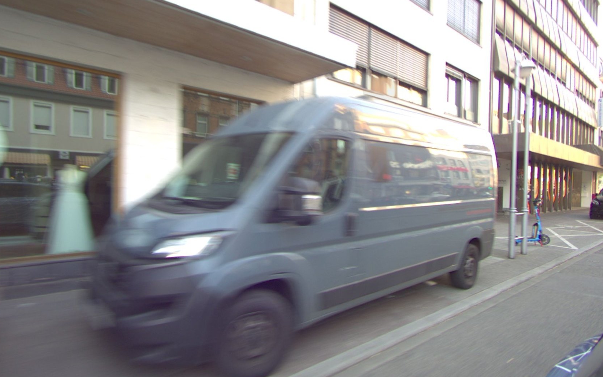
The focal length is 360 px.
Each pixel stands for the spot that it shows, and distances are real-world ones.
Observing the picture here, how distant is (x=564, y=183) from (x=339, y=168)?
27.8 metres

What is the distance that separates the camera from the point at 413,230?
4268 mm

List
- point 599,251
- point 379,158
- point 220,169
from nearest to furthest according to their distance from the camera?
point 220,169 → point 379,158 → point 599,251

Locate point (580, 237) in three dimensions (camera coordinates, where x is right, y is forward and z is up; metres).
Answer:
(8.67, 11.72, -1.47)

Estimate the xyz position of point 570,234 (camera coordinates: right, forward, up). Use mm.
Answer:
(8768, 12301, -1457)

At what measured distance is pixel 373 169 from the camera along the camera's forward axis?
375 cm

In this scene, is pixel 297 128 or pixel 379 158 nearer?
pixel 297 128

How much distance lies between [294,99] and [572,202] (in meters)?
30.6

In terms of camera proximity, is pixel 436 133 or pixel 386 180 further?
pixel 436 133

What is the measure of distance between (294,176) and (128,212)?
65.2 inches

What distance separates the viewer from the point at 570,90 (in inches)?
997

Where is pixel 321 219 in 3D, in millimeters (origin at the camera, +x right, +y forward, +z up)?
(173, 3180, -259)

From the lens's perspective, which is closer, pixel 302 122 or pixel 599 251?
pixel 302 122

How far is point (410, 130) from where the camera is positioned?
4278 mm

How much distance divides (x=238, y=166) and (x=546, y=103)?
24.3m

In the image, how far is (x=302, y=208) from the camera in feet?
9.18

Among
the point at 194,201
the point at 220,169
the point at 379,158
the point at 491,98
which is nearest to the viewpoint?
the point at 194,201

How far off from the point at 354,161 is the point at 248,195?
1.20 metres

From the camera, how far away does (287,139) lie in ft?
10.4

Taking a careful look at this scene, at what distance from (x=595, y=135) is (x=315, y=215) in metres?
37.7

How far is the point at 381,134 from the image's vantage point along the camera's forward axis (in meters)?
3.85

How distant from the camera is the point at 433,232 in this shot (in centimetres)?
460

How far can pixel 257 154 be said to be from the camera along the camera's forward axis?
3.16m
